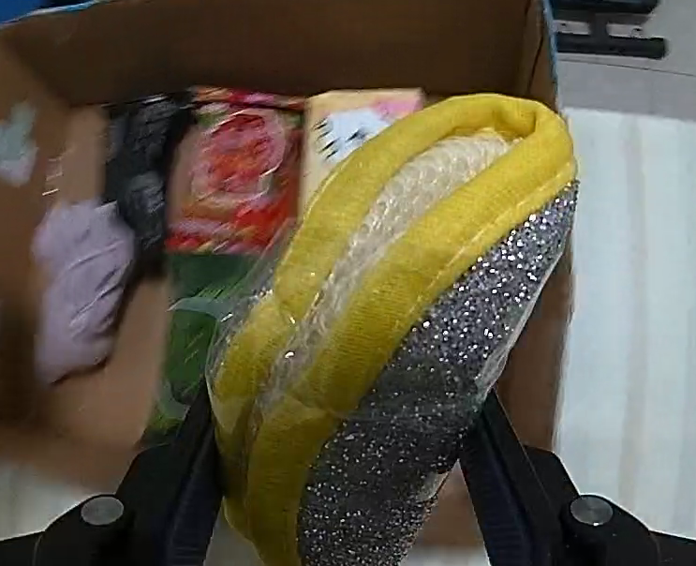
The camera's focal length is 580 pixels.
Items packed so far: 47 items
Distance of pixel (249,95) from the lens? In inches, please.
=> Roughly 12.6 in
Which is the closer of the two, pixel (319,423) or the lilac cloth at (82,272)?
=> Pixel (319,423)
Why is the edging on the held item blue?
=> The edging on the held item is actually yellow.
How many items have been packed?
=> 47 items
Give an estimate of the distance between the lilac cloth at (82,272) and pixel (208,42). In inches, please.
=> Roughly 5.9 in
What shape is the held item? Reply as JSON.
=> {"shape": "elongated with a rounded end"}
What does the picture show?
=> A gripper holds a plastic-wrapped item with yellow edging and glittery silver fabric above an open cardboard box containing several packets and a pale purple item.
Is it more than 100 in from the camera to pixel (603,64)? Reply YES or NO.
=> NO
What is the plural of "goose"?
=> Geese
